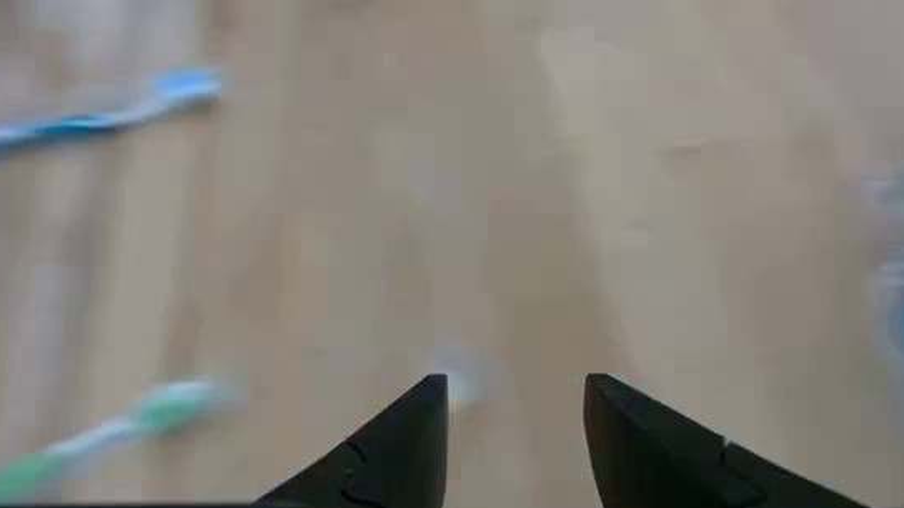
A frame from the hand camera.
**Question:** in gripper-cam coordinates, is the green toothbrush an up move or a down move?
**Answer:** down

**Question:** Is the green toothbrush left or right of the gripper, and by how much?
**Answer:** 12.4 cm to the left

**Question:** I want to know how far the green toothbrush is from the camera.
**Answer:** 21.5 cm

